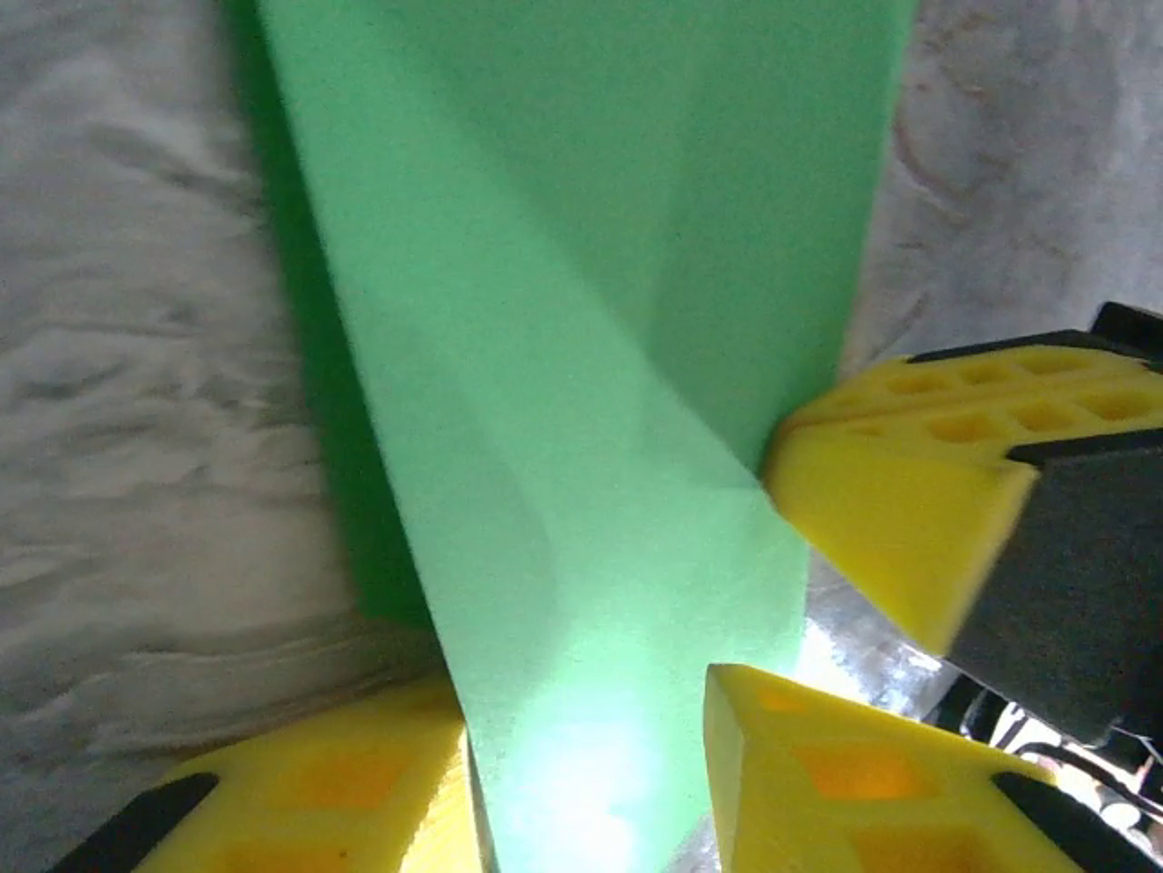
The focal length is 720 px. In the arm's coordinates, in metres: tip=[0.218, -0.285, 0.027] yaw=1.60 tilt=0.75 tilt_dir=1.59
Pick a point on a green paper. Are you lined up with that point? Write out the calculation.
Green paper: at (591, 210)
Going straight down, the gripper lands at: (530, 647)
Error right in the picture: about 0.011 m
Error up in the picture: about 0.060 m
Picture right, in the arm's axes = (cos(yaw), sin(yaw)) = (cos(1.60), sin(1.60)) = (-0.029, 1.000)
Picture up, in the arm's axes = (-sin(yaw), cos(yaw)) = (-1.000, -0.029)
Move = error right * picture right + error up * picture up = 0.011 * (-0.029, 1.000) + 0.060 * (-1.000, -0.029) = (-0.060, 0.009) m
Goal = tip + move = (0.218, -0.285) + (-0.060, 0.009) = (0.158, -0.276) m
Distance to move = sqrt((-0.060)^2 + 0.009^2) = 0.061 m
Lined up (within 0.02 m)? 0.061 >= 0.02, so no
